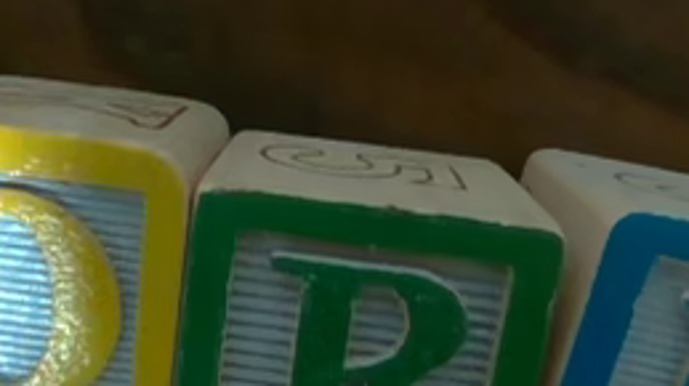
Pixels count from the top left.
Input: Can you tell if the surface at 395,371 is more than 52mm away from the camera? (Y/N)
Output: Y
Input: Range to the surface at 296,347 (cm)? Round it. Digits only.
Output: 7
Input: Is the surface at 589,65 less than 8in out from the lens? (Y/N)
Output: Y
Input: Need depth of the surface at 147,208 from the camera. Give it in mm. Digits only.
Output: 68
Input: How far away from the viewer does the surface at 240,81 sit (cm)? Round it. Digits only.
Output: 10
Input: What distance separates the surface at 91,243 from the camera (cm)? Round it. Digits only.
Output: 7
